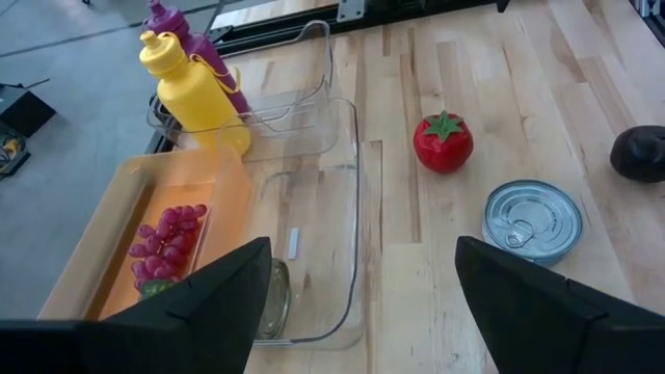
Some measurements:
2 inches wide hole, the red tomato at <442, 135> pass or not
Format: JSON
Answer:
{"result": false}
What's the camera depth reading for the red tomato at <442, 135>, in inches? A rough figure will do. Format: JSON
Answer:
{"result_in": 14}
